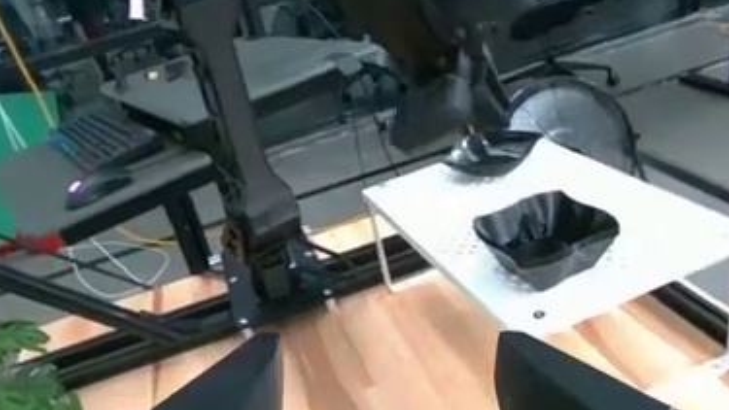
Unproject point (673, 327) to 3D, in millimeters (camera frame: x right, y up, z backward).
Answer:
(303, -121, -621)

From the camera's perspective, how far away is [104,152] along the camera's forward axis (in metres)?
1.312

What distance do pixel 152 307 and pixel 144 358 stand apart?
0.427 feet

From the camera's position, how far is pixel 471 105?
0.418m

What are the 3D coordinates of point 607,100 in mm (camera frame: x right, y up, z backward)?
(845, 362, -2256)

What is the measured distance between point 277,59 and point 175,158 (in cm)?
40.7

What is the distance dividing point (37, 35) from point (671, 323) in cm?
386.2

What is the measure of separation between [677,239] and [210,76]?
446mm

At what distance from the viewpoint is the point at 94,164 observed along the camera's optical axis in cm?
124.6

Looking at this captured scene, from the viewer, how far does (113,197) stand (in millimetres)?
1134

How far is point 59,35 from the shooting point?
143.34 inches

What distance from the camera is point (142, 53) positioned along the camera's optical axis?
3735mm

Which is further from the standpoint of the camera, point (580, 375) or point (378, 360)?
point (378, 360)

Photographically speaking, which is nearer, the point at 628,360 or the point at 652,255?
the point at 652,255

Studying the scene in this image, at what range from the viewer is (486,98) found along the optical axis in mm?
468

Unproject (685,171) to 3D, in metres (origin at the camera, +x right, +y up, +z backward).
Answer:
(1.335, 0.134, -2.686)

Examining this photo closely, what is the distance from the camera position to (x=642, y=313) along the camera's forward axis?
64.8cm

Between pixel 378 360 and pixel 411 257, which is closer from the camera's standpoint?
pixel 378 360

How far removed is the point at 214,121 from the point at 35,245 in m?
0.607

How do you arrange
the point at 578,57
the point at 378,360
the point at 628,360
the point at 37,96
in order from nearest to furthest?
the point at 628,360 < the point at 378,360 < the point at 37,96 < the point at 578,57

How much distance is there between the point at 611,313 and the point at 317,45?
3.463 ft

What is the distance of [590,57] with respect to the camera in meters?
4.185

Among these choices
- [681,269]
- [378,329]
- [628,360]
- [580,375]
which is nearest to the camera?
[580,375]
